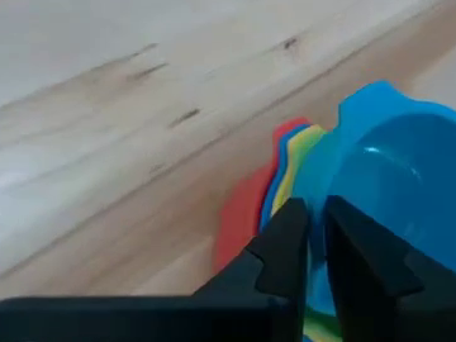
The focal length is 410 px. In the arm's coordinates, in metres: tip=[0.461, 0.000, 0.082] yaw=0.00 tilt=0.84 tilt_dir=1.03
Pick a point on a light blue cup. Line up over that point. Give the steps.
Light blue cup: at (405, 160)
Where the gripper would land: (203, 244)
Gap right in the image: about 0.040 m
Gap up in the image: about 0.022 m
Image right, in the arm's axes = (cos(yaw), sin(yaw)) = (cos(0.00), sin(0.00)) = (1.000, 0.000)
Image up, in the arm's axes = (-sin(yaw), cos(yaw)) = (0.000, 1.000)
Move = gap right * image right + gap up * image up = 0.040 * (1.000, 0.000) + 0.022 * (0.000, 1.000) = (0.040, 0.022) m
New position = tip + move = (0.461, 0.000) + (0.040, 0.022) = (0.501, 0.022) m
Distance to move = sqrt(0.040^2 + 0.022^2) = 0.046 m
Lined up to begin with (within 0.02 m)? 0.046 >= 0.02, so no
